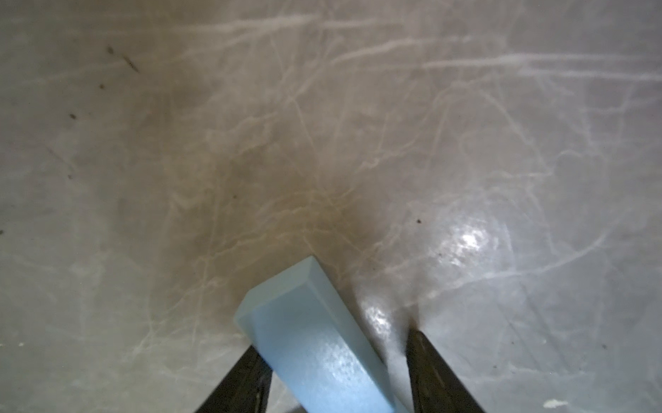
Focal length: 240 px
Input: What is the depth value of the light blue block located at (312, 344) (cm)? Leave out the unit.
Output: 7.4
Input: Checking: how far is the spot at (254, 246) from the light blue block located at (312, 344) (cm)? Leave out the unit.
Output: 3.5
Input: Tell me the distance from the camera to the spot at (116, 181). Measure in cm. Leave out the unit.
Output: 7.9
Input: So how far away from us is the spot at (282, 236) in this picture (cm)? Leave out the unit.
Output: 8.3
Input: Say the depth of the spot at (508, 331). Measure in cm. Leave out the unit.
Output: 9.0
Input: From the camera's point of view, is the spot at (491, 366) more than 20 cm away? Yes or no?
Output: no
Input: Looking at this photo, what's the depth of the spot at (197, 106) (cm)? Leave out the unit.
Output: 7.2
